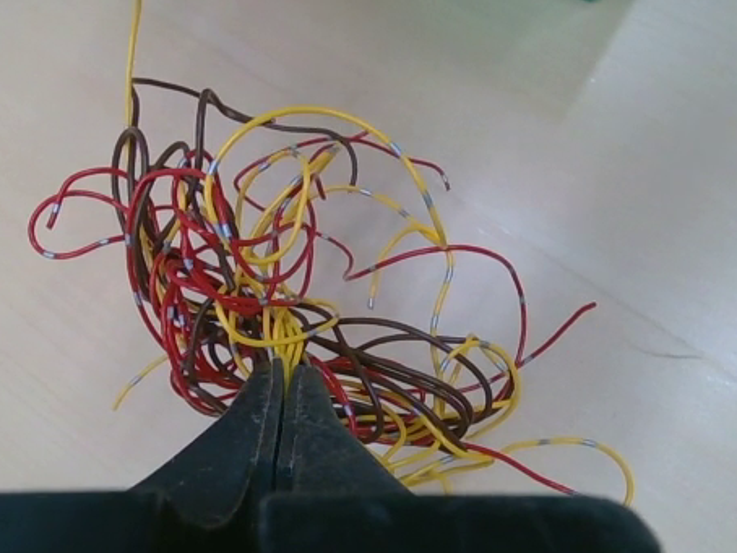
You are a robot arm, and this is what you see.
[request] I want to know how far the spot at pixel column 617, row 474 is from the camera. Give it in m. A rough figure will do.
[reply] Maybe 0.24 metres.
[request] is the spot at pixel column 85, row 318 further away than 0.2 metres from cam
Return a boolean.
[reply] True
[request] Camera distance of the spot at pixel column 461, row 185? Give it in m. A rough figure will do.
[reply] Depth: 0.27 metres.
